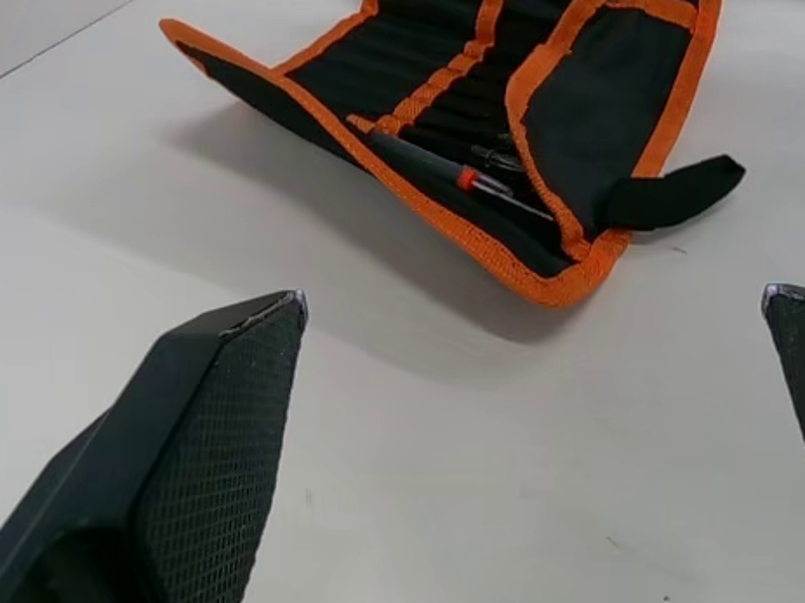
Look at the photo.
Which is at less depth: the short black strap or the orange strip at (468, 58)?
the short black strap

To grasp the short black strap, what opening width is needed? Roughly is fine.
approximately 0.02m

